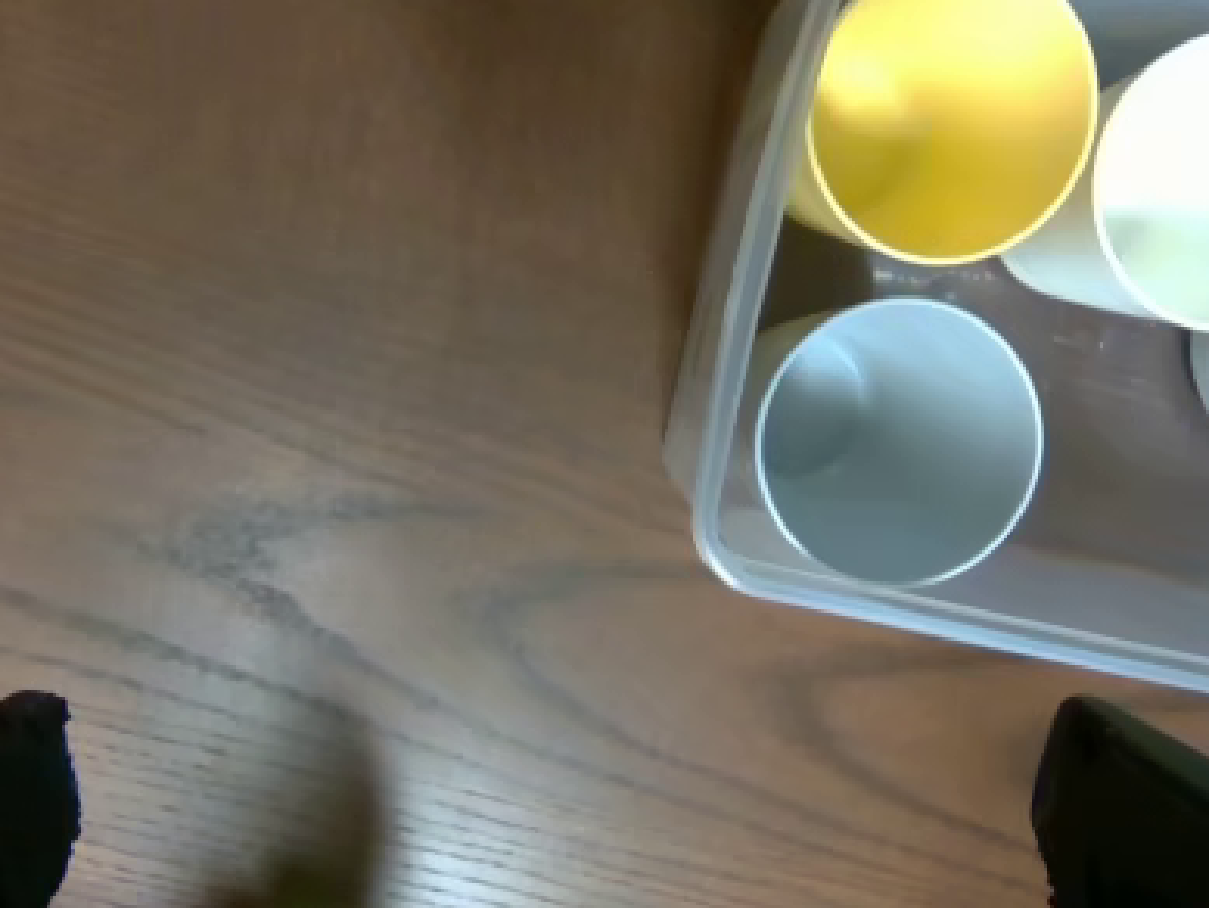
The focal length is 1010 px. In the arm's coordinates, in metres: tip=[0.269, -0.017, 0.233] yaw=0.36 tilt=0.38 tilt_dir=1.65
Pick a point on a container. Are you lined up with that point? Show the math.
Container: at (1179, 579)
Spot straight below the gripper: (459, 426)
Offset right in the picture ≈ 0.261 m
Offset up in the picture ≈ -0.058 m
Picture right, in the arm's axes = (cos(yaw), sin(yaw)) = (cos(0.36), sin(0.36)) = (0.936, 0.352)
Picture up, in the arm's axes = (-sin(yaw), cos(yaw)) = (-0.352, 0.936)
Move = offset right × picture right + offset up × picture up = 0.261 × (0.936, 0.352) + (-0.058) × (-0.352, 0.936) = (0.265, 0.038) m
Goal = tip + move = (0.269, -0.017) + (0.265, 0.038) = (0.534, 0.021) m
Distance to move = √(0.265² + 0.038²) = 0.268 m
Lined up (within 0.02 m)? 0.268 ≥ 0.02, so no
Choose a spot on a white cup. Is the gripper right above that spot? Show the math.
White cup: at (1201, 237)
Spot straight below the gripper: (459, 426)
Offset right in the picture ≈ 0.201 m
Offset up in the picture ≈ 0.061 m
Picture right, in the arm's axes = (cos(yaw), sin(yaw)) = (cos(0.36), sin(0.36)) = (0.936, 0.352)
Picture up, in the arm's axes = (-sin(yaw), cos(yaw)) = (-0.352, 0.936)
Move = offset right × picture right + offset up × picture up = 0.201 × (0.936, 0.352) + 0.061 × (-0.352, 0.936) = (0.167, 0.128) m
Goal = tip + move = (0.269, -0.017) + (0.167, 0.128) = (0.436, 0.111) m
Distance to move = √(0.167² + 0.128²) = 0.210 m
Lined up (within 0.02 m)? 0.210 ≥ 0.02, so no
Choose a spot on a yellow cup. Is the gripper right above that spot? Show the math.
Yellow cup: at (958, 91)
Spot straight below the gripper: (459, 426)
Offset right in the picture ≈ 0.145 m
Offset up in the picture ≈ 0.104 m
Picture right, in the arm's axes = (cos(yaw), sin(yaw)) = (cos(0.36), sin(0.36)) = (0.936, 0.352)
Picture up, in the arm's axes = (-sin(yaw), cos(yaw)) = (-0.352, 0.936)
Move = offset right × picture right + offset up × picture up = 0.145 × (0.936, 0.352) + 0.104 × (-0.352, 0.936) = (0.099, 0.148) m
Goal = tip + move = (0.269, -0.017) + (0.099, 0.148) = (0.368, 0.131) m
Distance to move = √(0.099² + 0.148²) = 0.178 m
Lined up (within 0.02 m)? 0.178 ≥ 0.02, so no
